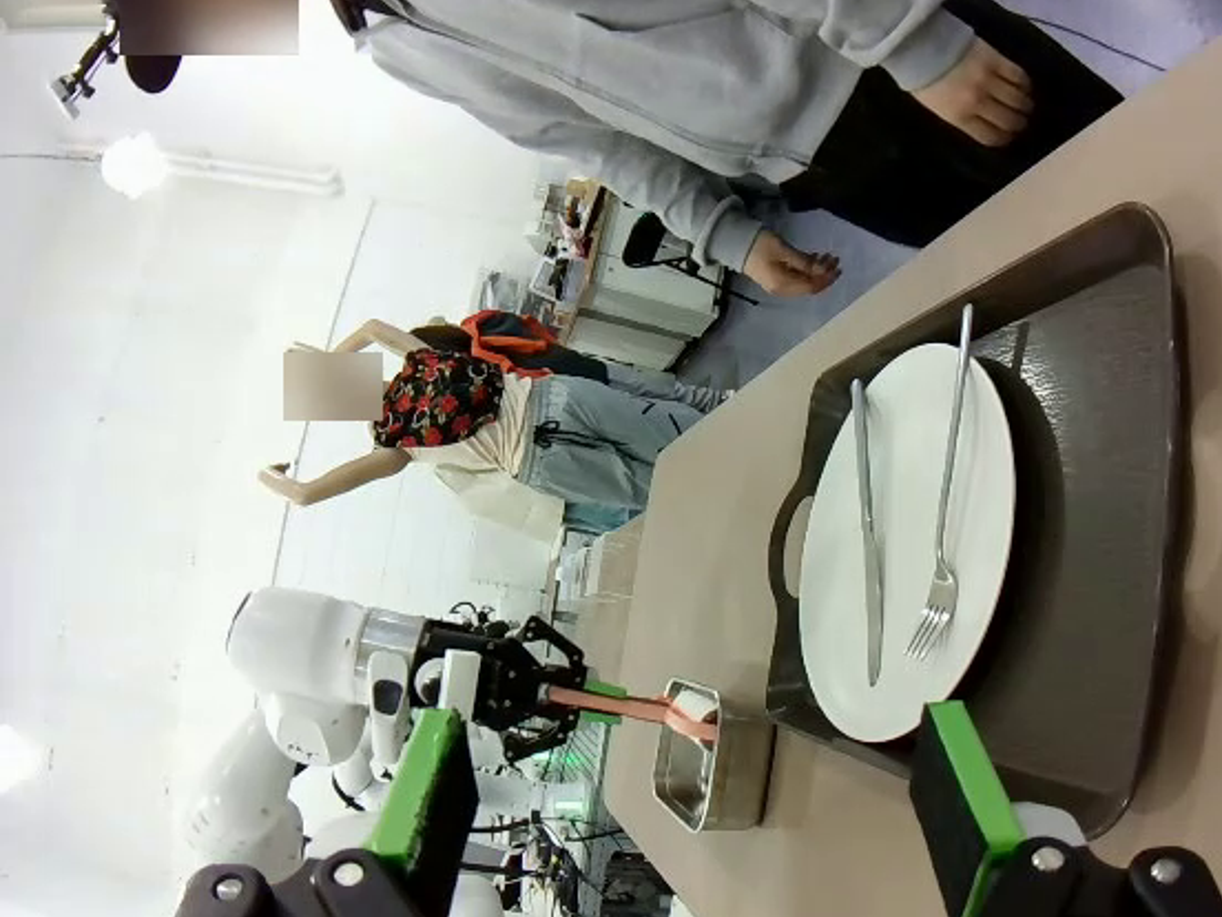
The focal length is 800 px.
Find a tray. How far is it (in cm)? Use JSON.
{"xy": [1079, 342], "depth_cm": 38.8}
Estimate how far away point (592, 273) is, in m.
3.638
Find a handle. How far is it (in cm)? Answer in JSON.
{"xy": [966, 324], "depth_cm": 44.2}
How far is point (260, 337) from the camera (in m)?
3.794
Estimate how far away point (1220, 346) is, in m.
0.297
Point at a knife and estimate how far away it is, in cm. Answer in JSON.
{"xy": [857, 390], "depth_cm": 57.7}
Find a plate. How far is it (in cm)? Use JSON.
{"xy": [913, 395], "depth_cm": 52.1}
